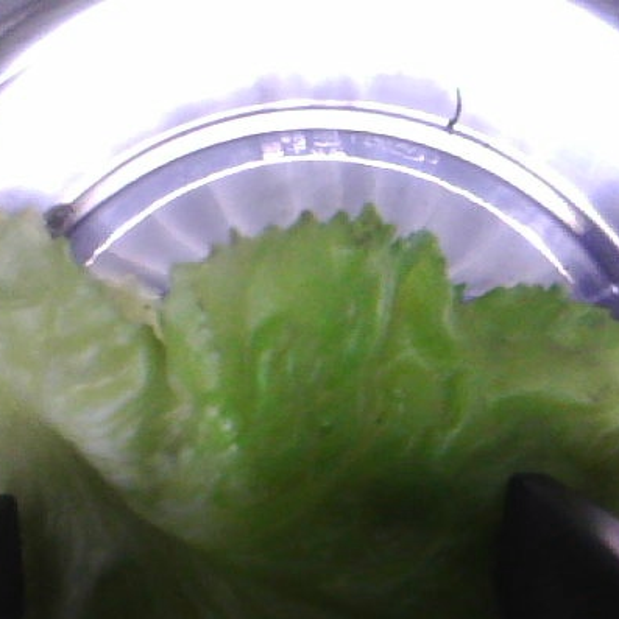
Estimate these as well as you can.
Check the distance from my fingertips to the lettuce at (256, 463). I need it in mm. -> About 26 millimetres.
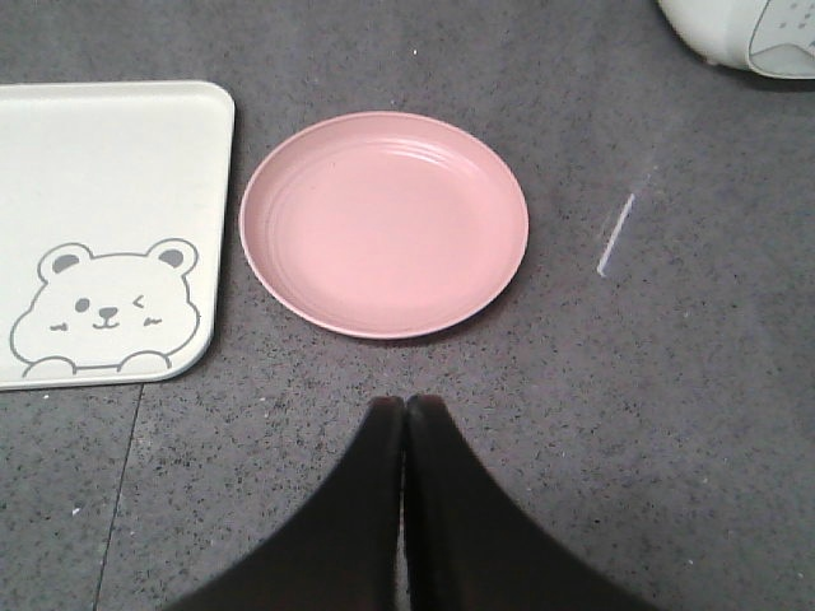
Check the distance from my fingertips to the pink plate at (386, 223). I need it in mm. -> About 344 millimetres.
